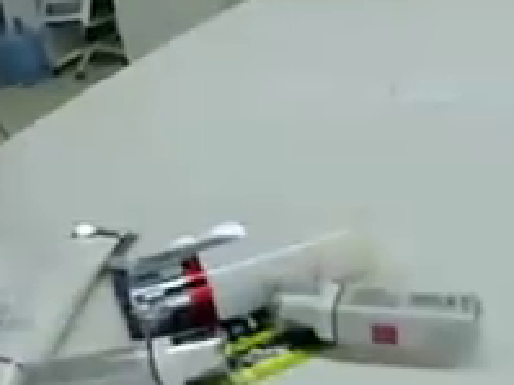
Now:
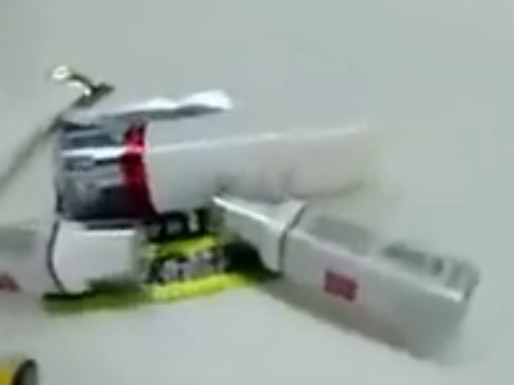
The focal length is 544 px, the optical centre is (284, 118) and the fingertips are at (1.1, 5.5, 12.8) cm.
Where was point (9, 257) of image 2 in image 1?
[109, 376]
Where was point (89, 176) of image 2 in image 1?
[160, 304]
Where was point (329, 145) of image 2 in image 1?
[343, 242]
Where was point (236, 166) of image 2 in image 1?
[277, 272]
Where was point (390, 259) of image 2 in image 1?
[417, 305]
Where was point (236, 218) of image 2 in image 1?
[289, 309]
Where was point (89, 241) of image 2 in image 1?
[181, 351]
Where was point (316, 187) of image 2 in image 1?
[342, 273]
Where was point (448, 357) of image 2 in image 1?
[475, 362]
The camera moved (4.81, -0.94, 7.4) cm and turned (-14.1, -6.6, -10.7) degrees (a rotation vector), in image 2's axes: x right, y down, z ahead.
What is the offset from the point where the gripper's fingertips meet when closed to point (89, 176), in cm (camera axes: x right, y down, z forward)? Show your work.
Same point in image 1: (160, 304)
Lens distortion: large, but it mostly cancels out here
Corrected for the turn = (160, 304) rotated by (14.1, 6.6, 10.7) degrees = (211, 143)
Parallax in x = 211 - 89 = 122 px
Pixels from centre = 211 - 284 = -73 px
Depth = (focal length * move right - pixels from centre * move ahead) / parallax = (544 * 4.81 - (-73) * 7.4) / 122 = (2616.64 - (-540.2)) / 122 = 3156.84 / 122 = 25.9 cm
Right of the camera ~ -9.8 cm
Down from the camera ~ 2.9 cm
From the fingertips = (right, down, depth) - fingertips = (-9.8, 2.9, 25.9) - (1.1, 5.5, 12.8) = (-10.9, -2.6, 13.1) cm
Between the fingers? no
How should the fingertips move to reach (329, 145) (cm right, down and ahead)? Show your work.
Same point in image 1: (343, 242)
Lens distortion: small
Corrected for the turn = (343, 242) rotated by (14.1, 6.6, 10.7) degrees = (393, 122)
Parallax in x = 393 - 329 = 64 px
Pixels from centre = 393 - 284 = 109 px
Depth = (focal length * move right - pixels from centre * move ahead) / parallax = (544 * 4.81 - 109 * 7.4) / 64 = (2616.64 - 806.6) / 64 = 1810.04 / 64 = 28.3 cm
Right of the camera = (x - centre x) * depth / focal length = (329 - 284) * 28.3 / 544 = 2.3 cm
Down from the camera = (y - centre y) * depth / focal length = (145 - 118) * 28.3 / 544 = 1.4 cm
From the fingertips = (right, down, depth) - fingertips = (2.3, 1.4, 28.3) - (1.1, 5.5, 12.8) = (1.2, -4.1, 15.5) cm
Between the fingers? no
